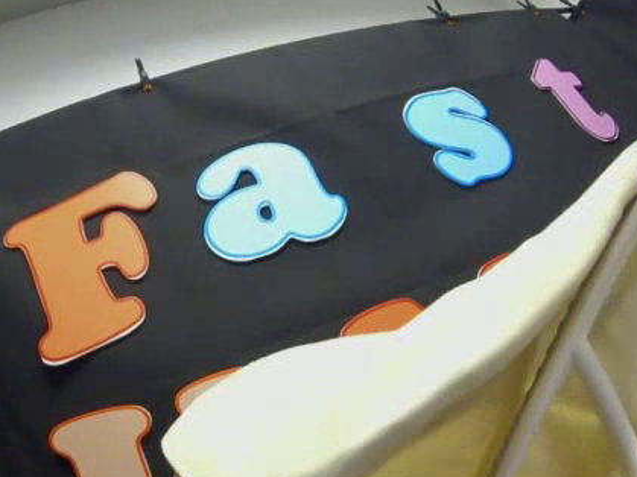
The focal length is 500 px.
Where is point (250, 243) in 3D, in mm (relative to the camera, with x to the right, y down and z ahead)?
(-109, 9, 777)

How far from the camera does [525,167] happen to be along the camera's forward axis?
889 mm

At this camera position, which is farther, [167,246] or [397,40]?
[397,40]

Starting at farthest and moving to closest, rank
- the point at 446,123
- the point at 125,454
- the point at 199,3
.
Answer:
the point at 199,3 → the point at 446,123 → the point at 125,454

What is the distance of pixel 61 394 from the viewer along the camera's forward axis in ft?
2.025

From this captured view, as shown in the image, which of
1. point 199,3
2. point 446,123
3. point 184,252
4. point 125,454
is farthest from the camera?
point 199,3

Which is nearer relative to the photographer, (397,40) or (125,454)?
(125,454)

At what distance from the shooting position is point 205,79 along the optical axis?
943 millimetres

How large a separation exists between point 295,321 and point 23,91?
3.098 feet

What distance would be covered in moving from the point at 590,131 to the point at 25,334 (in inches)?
47.71

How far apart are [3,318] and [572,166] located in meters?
1.118

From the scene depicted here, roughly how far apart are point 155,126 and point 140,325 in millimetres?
455

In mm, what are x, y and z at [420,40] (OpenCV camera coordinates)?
(271, -536, 1077)

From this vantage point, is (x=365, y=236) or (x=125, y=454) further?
(x=365, y=236)

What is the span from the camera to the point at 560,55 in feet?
3.663

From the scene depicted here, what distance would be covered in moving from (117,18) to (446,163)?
1.082m

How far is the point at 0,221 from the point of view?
741 millimetres

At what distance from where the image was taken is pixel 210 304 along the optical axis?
714 millimetres

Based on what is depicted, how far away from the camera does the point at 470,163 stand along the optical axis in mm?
879

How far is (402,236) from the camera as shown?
804 millimetres

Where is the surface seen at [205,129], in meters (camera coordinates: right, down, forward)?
(-0.207, -0.240, 0.896)

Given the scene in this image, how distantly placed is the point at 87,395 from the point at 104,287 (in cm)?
19.7

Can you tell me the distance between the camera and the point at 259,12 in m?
1.382
